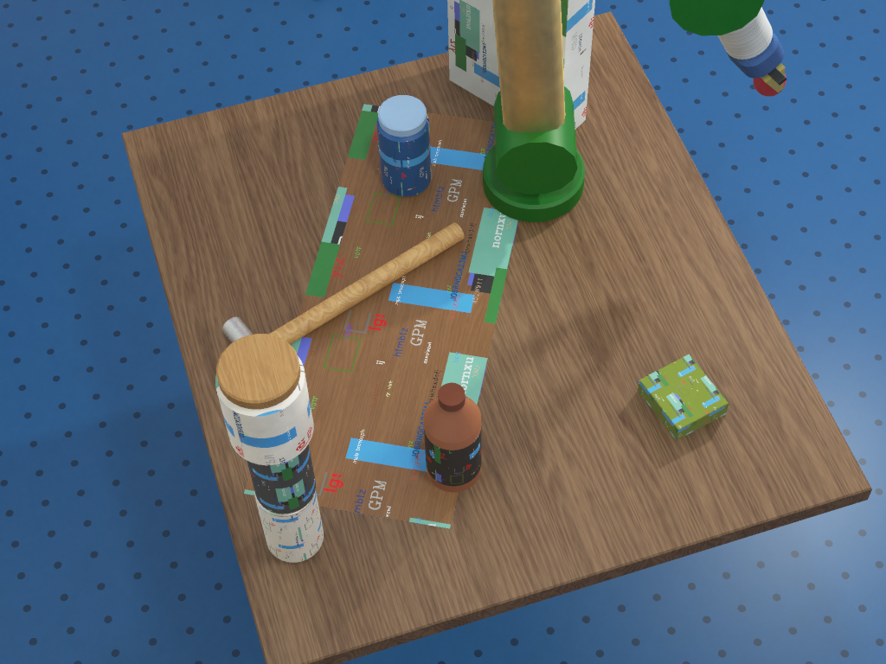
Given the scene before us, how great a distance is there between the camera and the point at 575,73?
202.6cm

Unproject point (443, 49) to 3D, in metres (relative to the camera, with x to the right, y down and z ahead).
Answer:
(0.001, -0.565, 3.098)

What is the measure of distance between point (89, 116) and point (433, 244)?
126.8 centimetres

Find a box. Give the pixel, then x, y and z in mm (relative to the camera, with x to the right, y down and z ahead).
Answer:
[683, 397], at (287, 78, 1850)

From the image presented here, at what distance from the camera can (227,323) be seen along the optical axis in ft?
6.319

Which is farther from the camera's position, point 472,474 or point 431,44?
point 431,44

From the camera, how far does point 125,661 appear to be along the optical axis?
2379 mm

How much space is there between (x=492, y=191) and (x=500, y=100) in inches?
4.69

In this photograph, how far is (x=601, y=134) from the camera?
2.122 meters

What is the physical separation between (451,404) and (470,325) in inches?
10.78

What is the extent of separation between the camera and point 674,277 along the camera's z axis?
1.983 m

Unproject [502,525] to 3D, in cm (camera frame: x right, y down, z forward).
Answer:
(6.8, 22.3, 178.8)

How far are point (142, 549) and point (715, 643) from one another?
91.6cm

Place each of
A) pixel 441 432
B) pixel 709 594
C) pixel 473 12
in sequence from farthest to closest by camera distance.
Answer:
pixel 709 594 > pixel 473 12 > pixel 441 432

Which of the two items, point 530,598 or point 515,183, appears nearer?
point 530,598

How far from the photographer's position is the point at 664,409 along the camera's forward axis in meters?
1.841

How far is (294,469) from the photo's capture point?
1.593 meters

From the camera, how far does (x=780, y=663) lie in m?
2.355

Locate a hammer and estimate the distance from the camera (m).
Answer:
[356,289], 1.951 m
